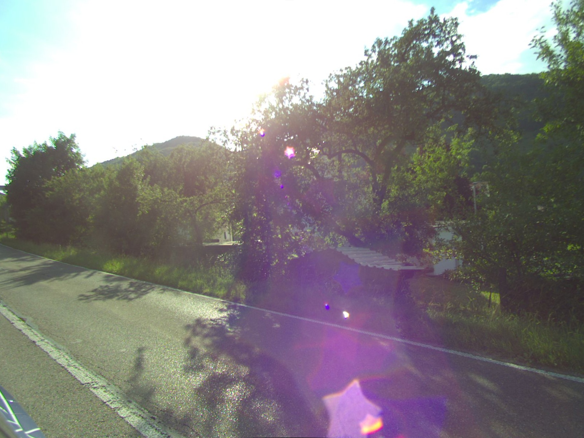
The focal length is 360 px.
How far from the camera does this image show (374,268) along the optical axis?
27.5ft

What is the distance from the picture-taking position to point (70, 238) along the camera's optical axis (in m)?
23.1

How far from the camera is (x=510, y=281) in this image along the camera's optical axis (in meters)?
6.22

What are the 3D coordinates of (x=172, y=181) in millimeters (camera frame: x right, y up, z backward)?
(-7397, 2276, -22607)

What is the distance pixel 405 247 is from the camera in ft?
34.3

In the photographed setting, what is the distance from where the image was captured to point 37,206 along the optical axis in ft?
91.1

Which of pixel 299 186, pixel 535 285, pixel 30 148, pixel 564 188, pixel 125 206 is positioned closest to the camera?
pixel 564 188

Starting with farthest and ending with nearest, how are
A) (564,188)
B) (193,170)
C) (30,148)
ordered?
(30,148) > (193,170) > (564,188)

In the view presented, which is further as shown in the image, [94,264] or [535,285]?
[94,264]

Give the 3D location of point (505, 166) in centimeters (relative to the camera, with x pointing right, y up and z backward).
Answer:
(384, 91, -653)

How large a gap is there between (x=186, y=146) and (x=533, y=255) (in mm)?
19948

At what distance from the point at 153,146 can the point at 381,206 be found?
17863mm

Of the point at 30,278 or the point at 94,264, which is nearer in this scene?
the point at 30,278

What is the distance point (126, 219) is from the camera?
56.4 ft

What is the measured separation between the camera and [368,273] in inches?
337

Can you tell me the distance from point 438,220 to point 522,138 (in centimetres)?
341

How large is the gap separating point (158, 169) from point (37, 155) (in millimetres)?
10793

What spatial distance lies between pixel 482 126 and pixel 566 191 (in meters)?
3.46

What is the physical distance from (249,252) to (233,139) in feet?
14.8

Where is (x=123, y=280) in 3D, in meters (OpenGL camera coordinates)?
(-4.42, -1.57, -9.57)

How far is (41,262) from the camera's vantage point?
47.4 ft

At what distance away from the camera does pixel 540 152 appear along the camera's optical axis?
6652 millimetres

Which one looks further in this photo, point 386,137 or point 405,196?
point 405,196
